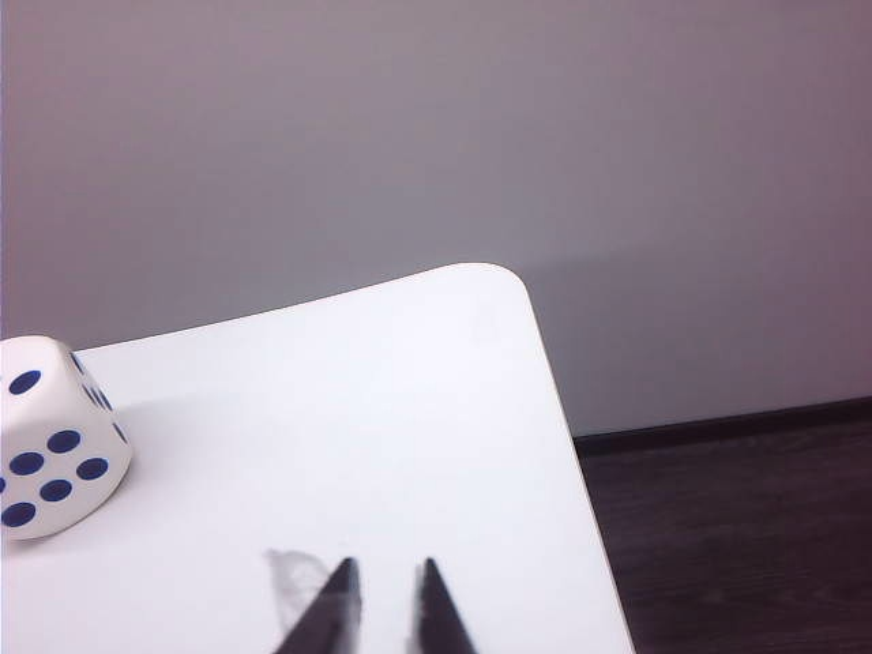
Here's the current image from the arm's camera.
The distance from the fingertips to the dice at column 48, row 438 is 29.8 cm.
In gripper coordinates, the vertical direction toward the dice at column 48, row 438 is down.
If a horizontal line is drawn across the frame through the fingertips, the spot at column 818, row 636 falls below it.
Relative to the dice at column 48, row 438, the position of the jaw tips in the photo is lower.
